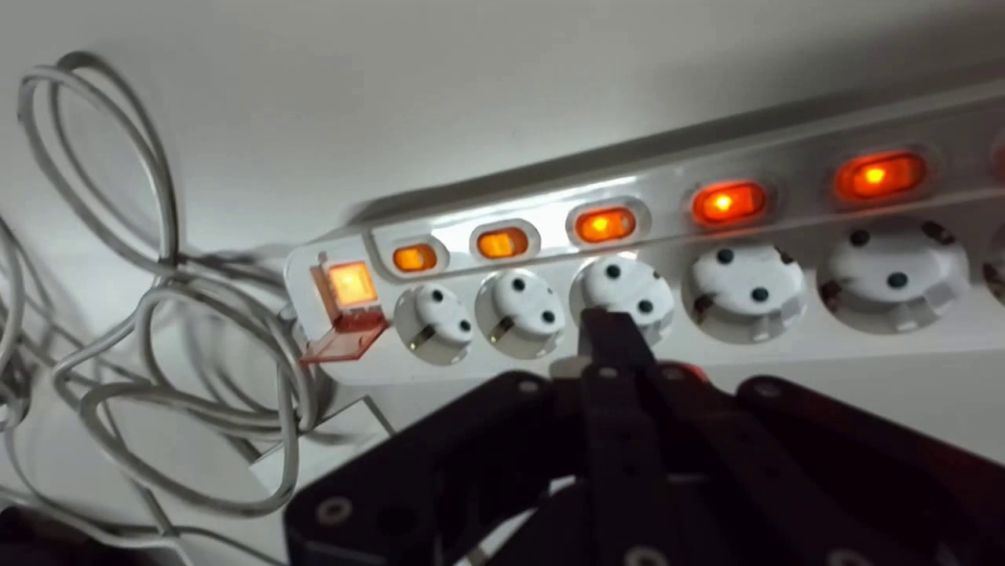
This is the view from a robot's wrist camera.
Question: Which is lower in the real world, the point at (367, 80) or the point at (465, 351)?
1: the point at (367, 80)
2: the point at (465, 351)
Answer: 1: the point at (367, 80)

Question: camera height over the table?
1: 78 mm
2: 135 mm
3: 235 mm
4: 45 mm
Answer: 3: 235 mm

